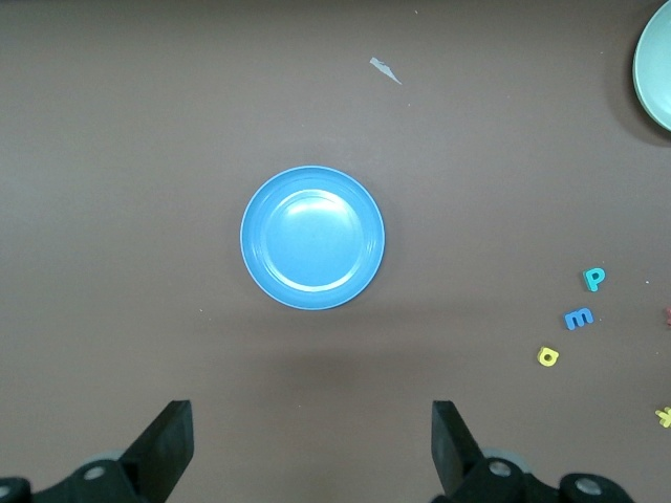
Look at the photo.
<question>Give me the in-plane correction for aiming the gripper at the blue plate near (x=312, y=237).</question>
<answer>Left by 2.7 cm, up by 5.2 cm.</answer>
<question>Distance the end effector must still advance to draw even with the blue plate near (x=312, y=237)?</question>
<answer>41.6 cm.</answer>
